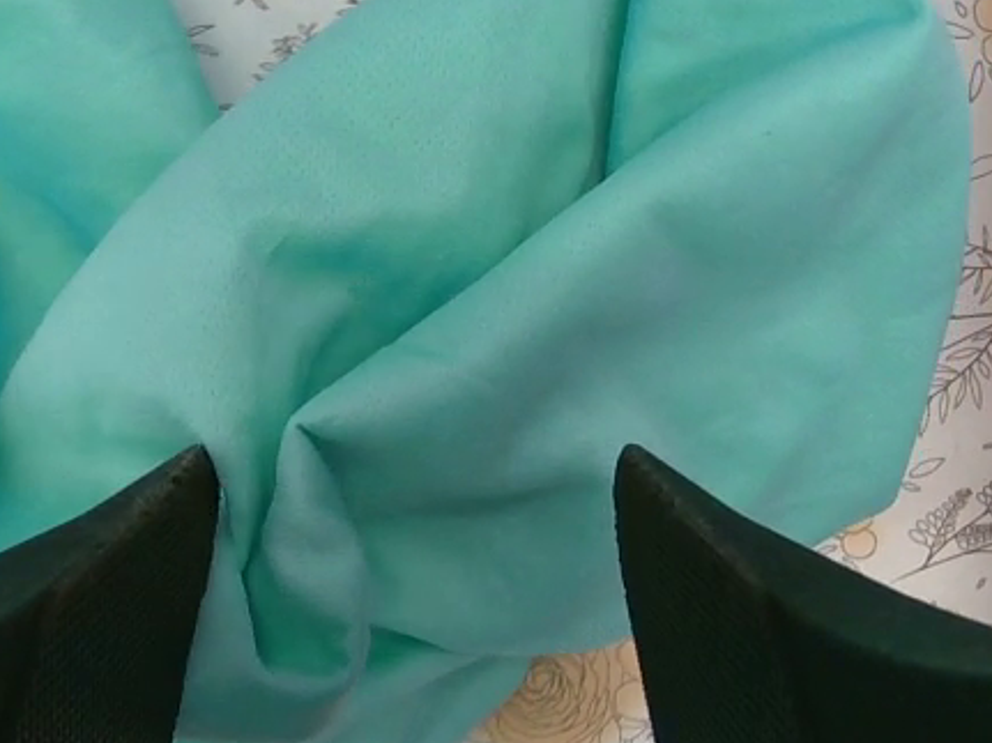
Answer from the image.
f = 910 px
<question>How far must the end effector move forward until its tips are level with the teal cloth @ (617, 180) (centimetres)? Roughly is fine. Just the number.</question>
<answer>4</answer>
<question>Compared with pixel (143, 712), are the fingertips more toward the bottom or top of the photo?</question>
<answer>top</answer>
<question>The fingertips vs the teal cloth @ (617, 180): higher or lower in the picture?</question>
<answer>lower</answer>
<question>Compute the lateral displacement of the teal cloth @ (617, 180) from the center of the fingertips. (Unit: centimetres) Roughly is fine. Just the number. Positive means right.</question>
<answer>+3</answer>
